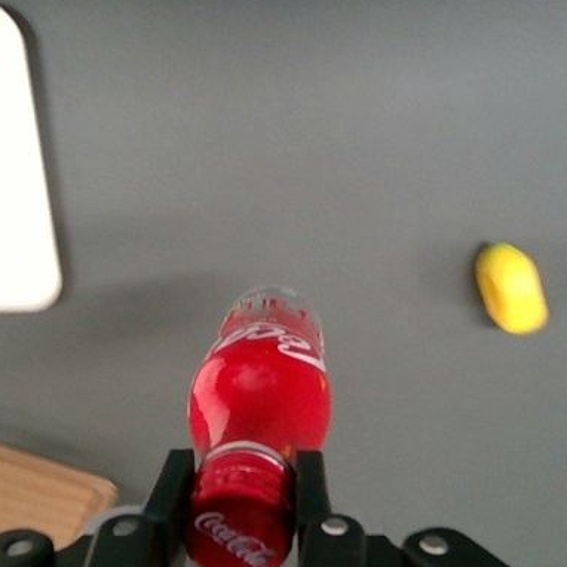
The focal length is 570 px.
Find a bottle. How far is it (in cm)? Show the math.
Pixel: (259, 391)
Edges: (192, 437), (325, 437)
Span in pixels = 325 - 192 = 133 px
True span ~ 4.1 cm
Distance from the camera = focal length * true span / span in pixels = 570 * 4.1 / 133 = 17.6 cm
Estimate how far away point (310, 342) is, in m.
0.213
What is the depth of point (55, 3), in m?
0.454
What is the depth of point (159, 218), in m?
0.514
